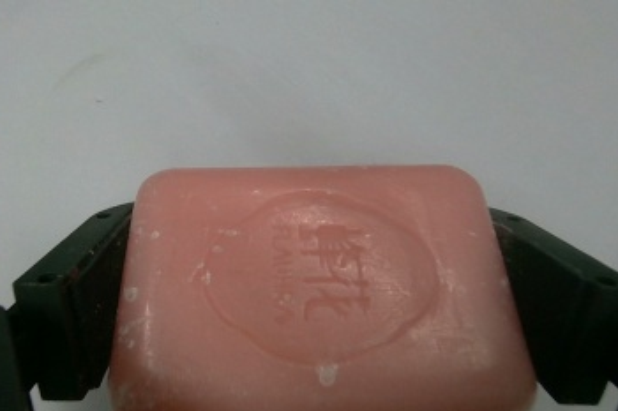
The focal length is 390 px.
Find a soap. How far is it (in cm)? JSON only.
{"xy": [318, 304], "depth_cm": 6.6}
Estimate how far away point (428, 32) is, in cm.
14.4
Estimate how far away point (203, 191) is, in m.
0.08
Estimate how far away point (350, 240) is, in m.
0.07
